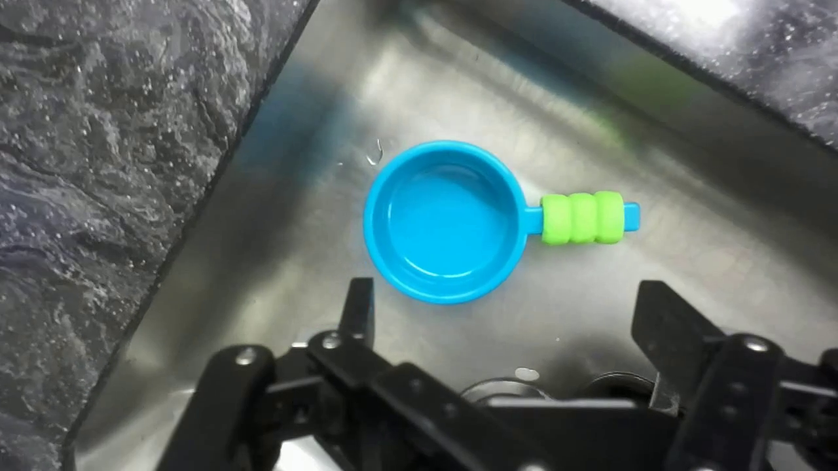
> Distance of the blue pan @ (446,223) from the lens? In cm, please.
37.8 cm
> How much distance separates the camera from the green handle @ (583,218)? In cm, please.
32.0 cm
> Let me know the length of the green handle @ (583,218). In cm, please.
5.2 cm
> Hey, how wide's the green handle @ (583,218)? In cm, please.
3.4 cm
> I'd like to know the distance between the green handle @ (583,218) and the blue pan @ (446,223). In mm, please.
105 mm
